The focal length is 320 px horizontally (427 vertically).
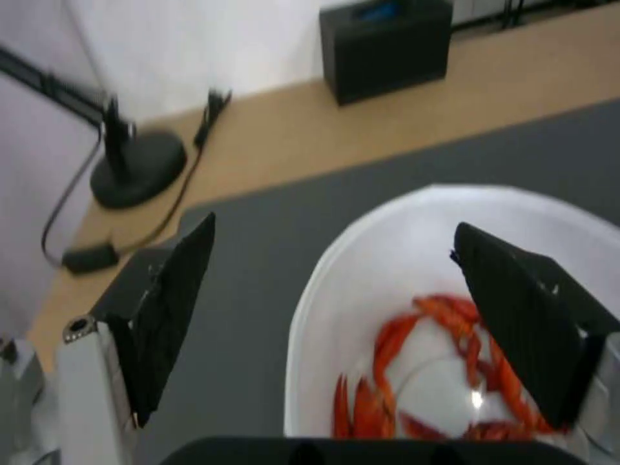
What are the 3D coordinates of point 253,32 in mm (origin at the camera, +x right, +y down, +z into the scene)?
(-111, -315, 651)

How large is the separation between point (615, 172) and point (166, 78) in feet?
2.527

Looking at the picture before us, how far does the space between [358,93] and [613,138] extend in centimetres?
40.6

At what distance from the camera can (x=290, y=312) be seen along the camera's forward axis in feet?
1.208

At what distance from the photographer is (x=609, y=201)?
37.8 centimetres

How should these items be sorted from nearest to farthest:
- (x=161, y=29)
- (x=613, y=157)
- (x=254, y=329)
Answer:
(x=254, y=329) < (x=613, y=157) < (x=161, y=29)

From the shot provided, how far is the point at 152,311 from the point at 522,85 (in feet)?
2.470

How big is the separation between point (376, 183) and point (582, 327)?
42.3 centimetres

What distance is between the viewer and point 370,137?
0.577 m

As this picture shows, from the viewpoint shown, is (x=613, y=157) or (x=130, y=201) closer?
(x=613, y=157)

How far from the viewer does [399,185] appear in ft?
1.569

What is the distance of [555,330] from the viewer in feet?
0.266

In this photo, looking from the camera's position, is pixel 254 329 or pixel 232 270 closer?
pixel 254 329

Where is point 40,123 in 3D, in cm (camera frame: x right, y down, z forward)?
(-49.4, -15.4, 58.0)

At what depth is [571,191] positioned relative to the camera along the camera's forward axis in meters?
0.403

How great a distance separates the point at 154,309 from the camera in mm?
86

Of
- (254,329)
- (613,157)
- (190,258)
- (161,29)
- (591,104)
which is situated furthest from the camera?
(161,29)

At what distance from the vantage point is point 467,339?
0.283 metres

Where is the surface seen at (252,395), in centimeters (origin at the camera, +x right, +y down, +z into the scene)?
(-5.4, 12.0, 31.2)

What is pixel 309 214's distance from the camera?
1.533 ft

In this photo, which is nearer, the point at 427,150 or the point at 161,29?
the point at 427,150

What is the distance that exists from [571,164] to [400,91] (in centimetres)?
31.5

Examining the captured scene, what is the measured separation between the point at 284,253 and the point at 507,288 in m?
0.350
